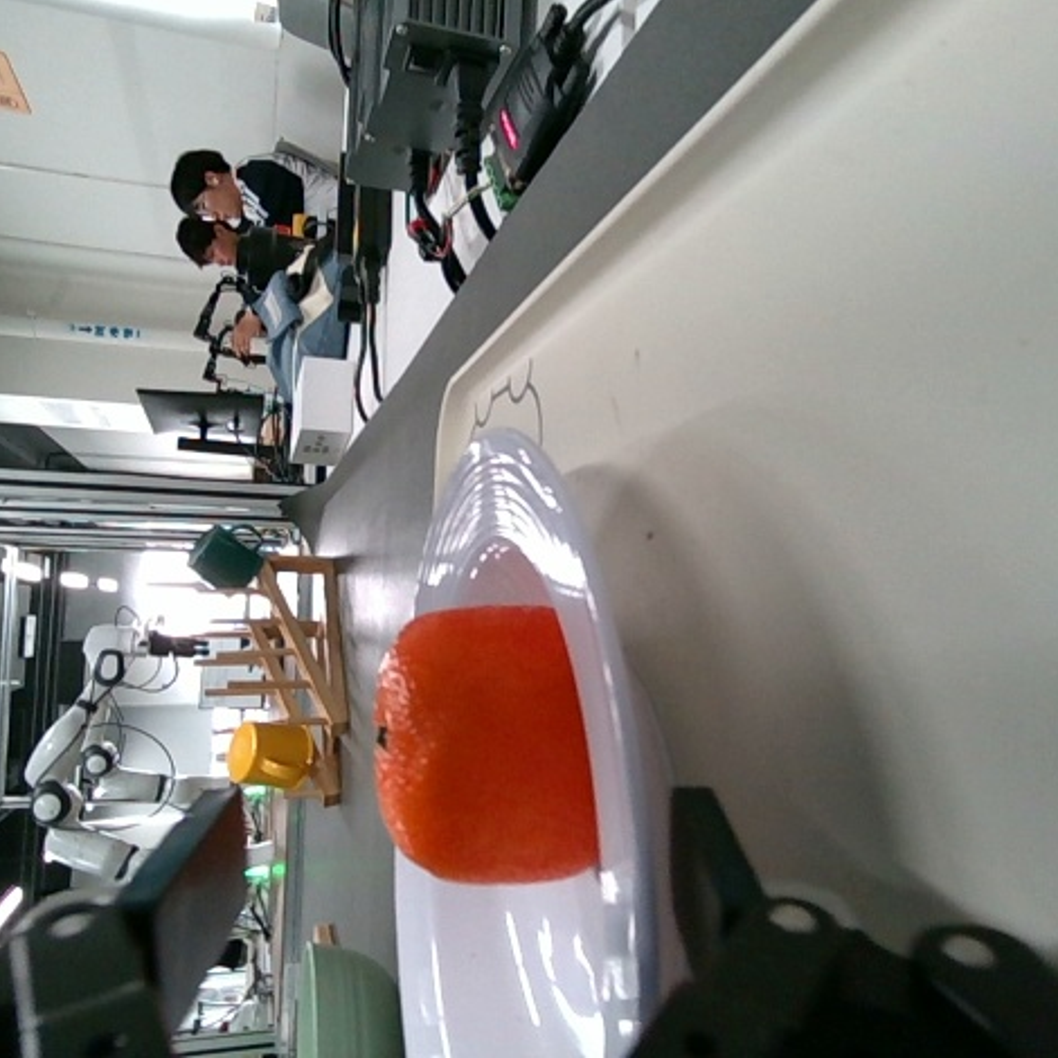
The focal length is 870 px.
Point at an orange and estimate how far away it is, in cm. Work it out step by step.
Pixel: (482, 759)
Opposite edges: (467, 608), (494, 881)
Apparent span = √((494 − 467)² + (881 − 608)²) = 274 px
Real span ≈ 6.2 cm
Distance from the camera = focal length × real span / apparent span = 870 × 6.2 / 274 = 19.7 cm
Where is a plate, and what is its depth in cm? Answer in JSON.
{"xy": [552, 969], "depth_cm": 24.9}
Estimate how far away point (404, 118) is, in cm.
46.5
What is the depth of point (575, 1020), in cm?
23.2
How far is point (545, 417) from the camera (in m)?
0.296
